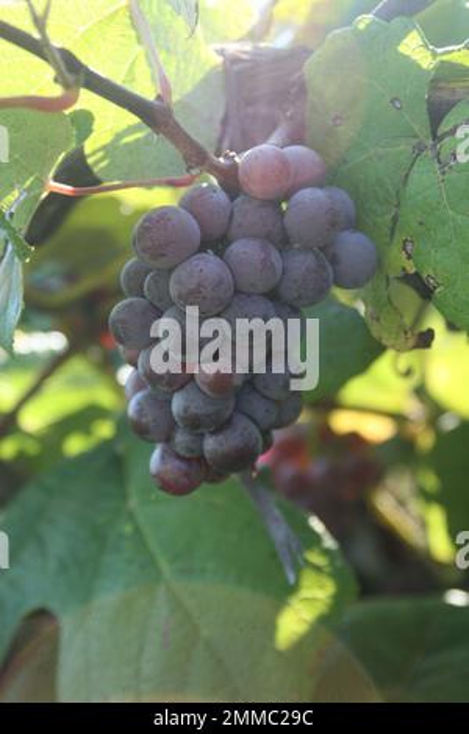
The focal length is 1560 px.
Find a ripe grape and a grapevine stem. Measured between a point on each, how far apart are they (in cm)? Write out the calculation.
Ripe grape: pixel (166, 236), depth ≈ 38.8 cm
Grapevine stem: pixel (118, 186), depth ≈ 40.6 cm
Gap in the image plane ≈ 2.0 cm
Depth gap = 40.6 − 38.8 = 1.8 cm
Straight-line distance = √(gap in the image plane² + depth gap²) = √(2.0² + 1.8²) = 2.7 cm
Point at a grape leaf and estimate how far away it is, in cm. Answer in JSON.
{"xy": [374, 139], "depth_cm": 42.1}
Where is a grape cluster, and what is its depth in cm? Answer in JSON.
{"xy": [232, 286], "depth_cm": 39.2}
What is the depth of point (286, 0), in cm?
55.5
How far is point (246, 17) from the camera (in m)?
0.511
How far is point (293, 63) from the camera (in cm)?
46.3
